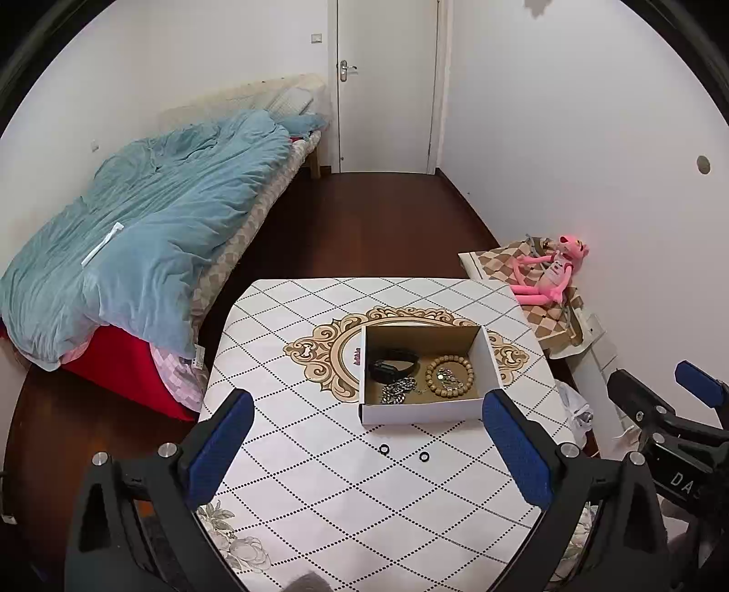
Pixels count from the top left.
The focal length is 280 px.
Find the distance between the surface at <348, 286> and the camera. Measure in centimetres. 55.7 cm
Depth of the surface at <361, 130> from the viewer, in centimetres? 203.4 cm
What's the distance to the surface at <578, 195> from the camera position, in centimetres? 70.7 cm
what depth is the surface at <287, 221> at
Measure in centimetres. 167.0 cm
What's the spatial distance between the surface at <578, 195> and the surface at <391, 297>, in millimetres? 804 mm
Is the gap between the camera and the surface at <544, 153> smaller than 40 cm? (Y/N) N
